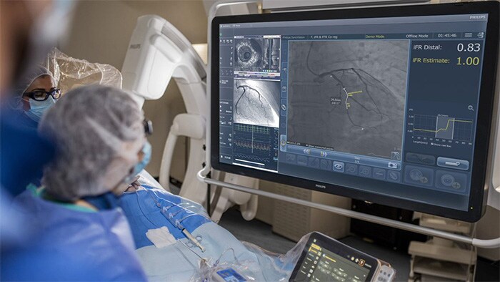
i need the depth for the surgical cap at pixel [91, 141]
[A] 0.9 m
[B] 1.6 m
B
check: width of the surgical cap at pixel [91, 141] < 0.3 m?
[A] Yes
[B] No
A
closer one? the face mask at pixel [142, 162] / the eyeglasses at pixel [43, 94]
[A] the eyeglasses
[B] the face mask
B
